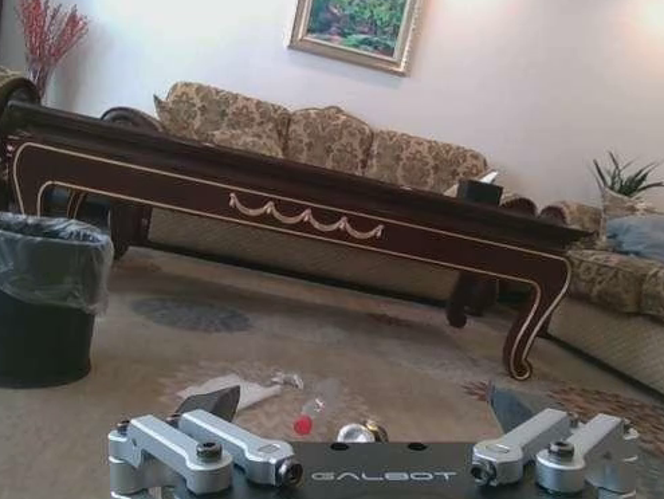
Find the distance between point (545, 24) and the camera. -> Approximately 3.576 m
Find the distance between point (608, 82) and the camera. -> Approximately 3.632 m
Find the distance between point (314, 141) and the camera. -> Approximately 3.264 m
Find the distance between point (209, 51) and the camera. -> Approximately 3.467 m
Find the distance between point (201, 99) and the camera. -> Approximately 3.205 m
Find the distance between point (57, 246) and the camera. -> Approximately 0.879 m
